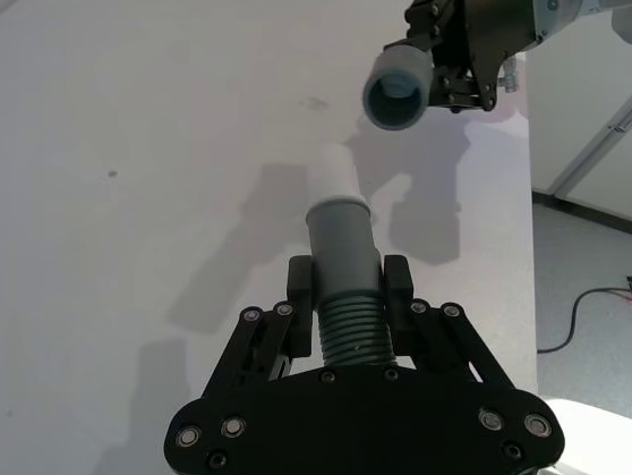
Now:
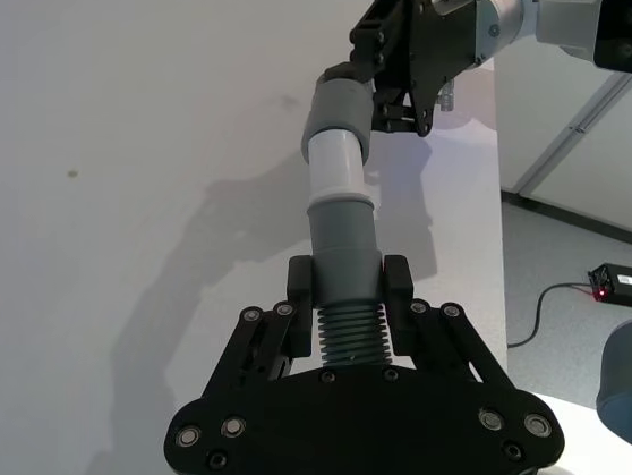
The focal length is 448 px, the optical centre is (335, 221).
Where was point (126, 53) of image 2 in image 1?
[162, 58]
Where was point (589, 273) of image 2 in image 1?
[629, 278]
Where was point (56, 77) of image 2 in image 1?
[96, 82]
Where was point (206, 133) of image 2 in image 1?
[237, 134]
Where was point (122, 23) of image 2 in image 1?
[159, 29]
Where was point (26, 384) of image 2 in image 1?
[68, 371]
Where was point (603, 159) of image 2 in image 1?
out of view
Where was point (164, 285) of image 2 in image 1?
[196, 280]
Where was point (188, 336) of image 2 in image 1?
[218, 330]
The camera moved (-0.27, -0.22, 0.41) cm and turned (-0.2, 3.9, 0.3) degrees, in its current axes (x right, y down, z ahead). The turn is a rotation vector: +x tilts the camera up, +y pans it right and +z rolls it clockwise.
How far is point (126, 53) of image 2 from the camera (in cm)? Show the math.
Match in image 1: (162, 58)
Lens distortion: small
With the camera's turn undone = (162, 58) rotated by (0.2, -3.9, -0.3) degrees = (125, 52)
Parallax in x = 125 − 126 = -1 px, too small to triangulate
Depth by eye ≈ 41.2 cm
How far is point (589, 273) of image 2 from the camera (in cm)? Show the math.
Match in image 1: (629, 278)
Lens distortion: small
With the camera's turn undone = (629, 278) rotated by (0.2, -3.9, -0.3) degrees = (587, 273)
Parallax in x = 587 − 589 = -2 px, too small to triangulate
Depth by eye ≈ 173.3 cm
